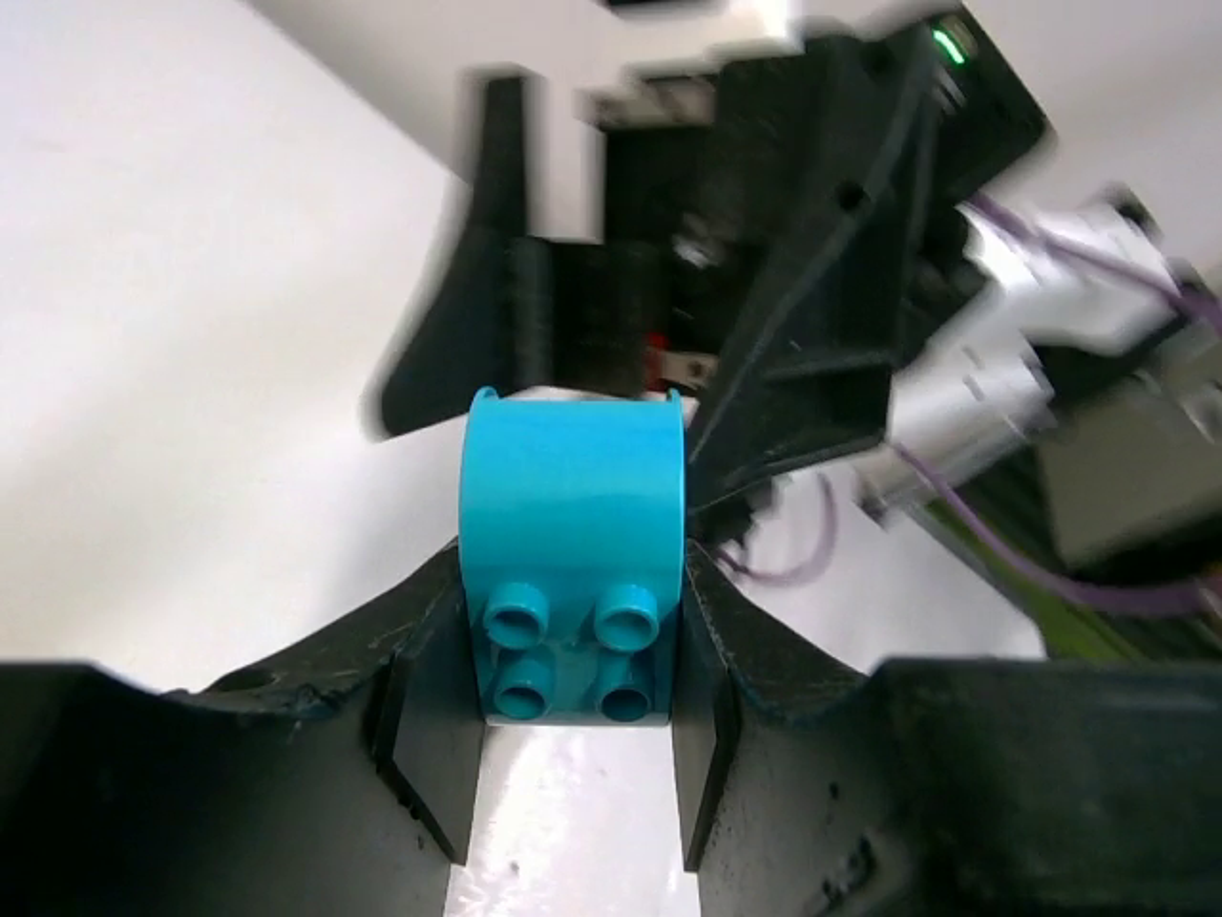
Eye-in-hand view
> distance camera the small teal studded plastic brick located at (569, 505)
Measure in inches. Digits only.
4.5
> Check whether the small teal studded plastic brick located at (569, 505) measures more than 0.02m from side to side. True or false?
True.
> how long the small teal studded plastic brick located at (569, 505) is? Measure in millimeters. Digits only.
55
